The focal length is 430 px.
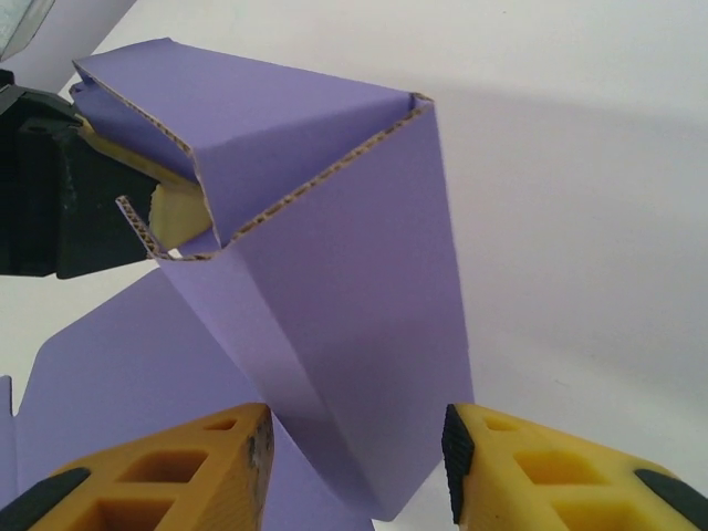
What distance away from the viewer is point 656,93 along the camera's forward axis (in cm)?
28.8

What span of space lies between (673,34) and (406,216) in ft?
1.13

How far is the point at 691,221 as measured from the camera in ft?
0.81

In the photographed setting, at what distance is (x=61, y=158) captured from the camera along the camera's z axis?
157 mm

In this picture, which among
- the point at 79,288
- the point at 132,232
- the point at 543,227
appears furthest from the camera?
the point at 79,288

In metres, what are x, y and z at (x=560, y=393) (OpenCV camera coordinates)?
(0.112, 0.070, 0.235)

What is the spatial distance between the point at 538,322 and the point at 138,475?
234 millimetres

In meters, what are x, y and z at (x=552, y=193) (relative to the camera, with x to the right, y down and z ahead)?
(0.130, -0.048, 0.285)

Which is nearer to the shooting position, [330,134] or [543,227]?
[330,134]

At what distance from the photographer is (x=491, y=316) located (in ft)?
0.87

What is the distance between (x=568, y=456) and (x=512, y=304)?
0.20 metres

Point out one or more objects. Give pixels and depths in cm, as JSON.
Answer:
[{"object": "paper box", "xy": [332, 288], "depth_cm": 7.5}]

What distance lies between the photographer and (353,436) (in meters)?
0.10

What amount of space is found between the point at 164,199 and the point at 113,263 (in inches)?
1.40

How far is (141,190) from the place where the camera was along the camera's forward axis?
0.571ft

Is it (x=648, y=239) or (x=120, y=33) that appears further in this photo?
(x=120, y=33)

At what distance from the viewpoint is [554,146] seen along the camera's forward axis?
0.980 feet

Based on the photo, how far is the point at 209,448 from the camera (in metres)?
0.07
